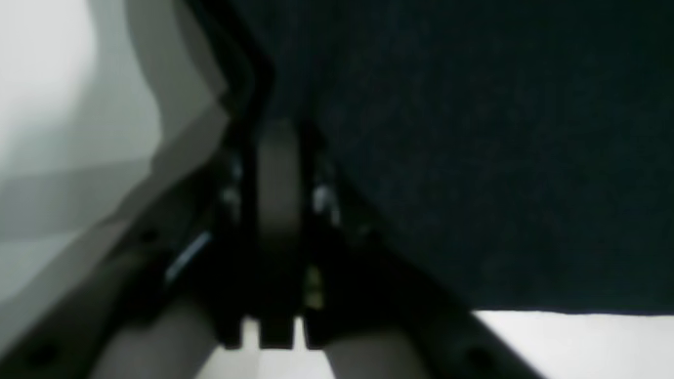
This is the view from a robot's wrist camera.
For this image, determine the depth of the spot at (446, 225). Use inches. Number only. 5.6
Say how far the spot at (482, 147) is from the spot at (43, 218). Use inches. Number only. 4.3
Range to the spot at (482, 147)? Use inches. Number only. 5.7
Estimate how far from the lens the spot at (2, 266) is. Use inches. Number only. 4.2
